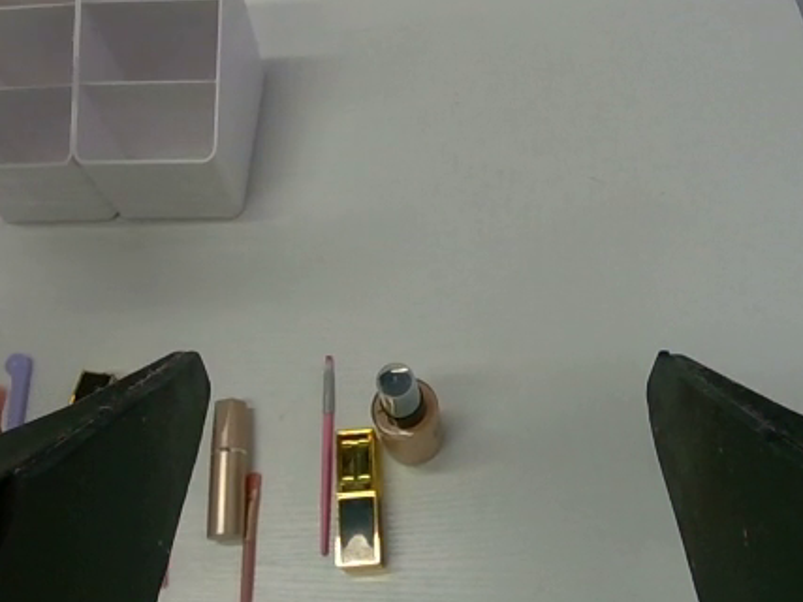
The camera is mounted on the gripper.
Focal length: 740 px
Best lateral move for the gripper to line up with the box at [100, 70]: left.
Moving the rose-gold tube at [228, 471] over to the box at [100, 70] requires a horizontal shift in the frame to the left.
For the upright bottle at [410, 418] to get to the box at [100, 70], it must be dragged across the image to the left.
